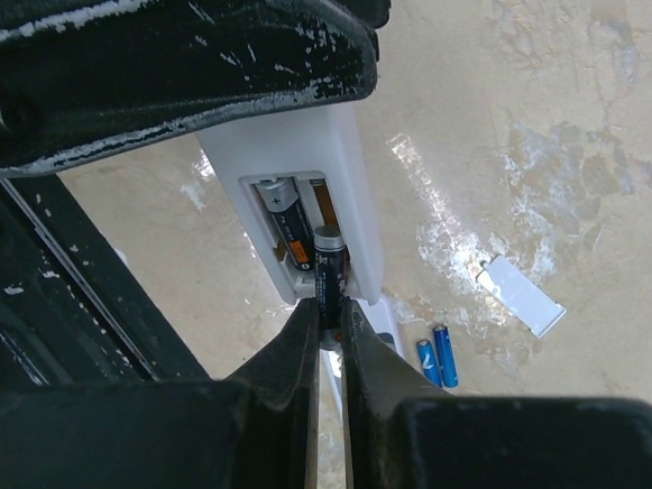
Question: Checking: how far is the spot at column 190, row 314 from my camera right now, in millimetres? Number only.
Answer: 308

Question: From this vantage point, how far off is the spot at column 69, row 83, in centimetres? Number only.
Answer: 8.8

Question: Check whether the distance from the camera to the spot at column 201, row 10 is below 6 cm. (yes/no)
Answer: No.

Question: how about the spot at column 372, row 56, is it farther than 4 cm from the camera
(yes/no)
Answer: Yes.

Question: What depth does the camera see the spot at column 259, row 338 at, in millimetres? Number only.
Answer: 309

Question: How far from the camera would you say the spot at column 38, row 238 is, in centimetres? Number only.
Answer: 30.4

